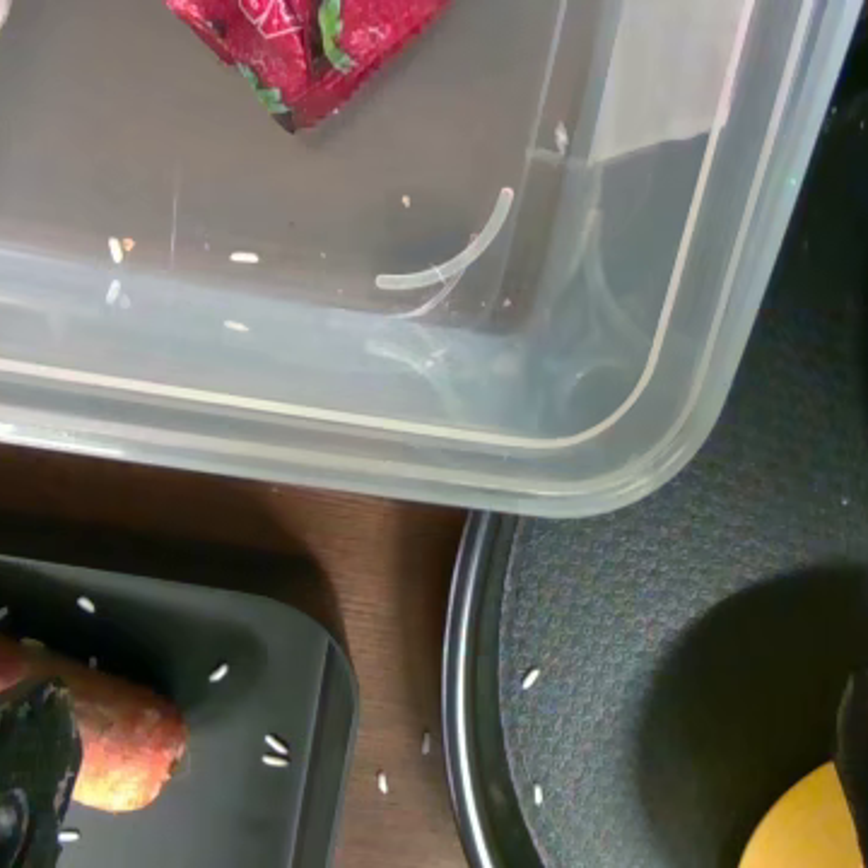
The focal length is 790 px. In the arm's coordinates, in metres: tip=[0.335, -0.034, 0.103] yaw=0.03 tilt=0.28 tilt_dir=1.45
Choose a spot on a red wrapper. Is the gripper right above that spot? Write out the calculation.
Red wrapper: at (319, 44)
Going straight down, the gripper lands at: (441, 489)
Error right in the image ≈ -0.027 m
Error up in the image ≈ 0.101 m
Image right, in the arm's axes = (cos(yaw), sin(yaw)) = (cos(0.03), sin(0.03)) = (1.000, 0.030)
Image up, in the arm's axes = (-sin(yaw), cos(yaw)) = (-0.030, 1.000)
Move = error right · image right + error up · image up = -0.027 · (1.000, 0.030) + 0.101 · (-0.030, 1.000) = (-0.030, 0.100) m
New position = tip + move = (0.335, -0.034) + (-0.030, 0.100) = (0.305, 0.066) m
Distance to move = √((-0.030)² + 0.100²) = 0.104 m
Lined up (within 0.02 m)? 0.104 ≥ 0.02, so no
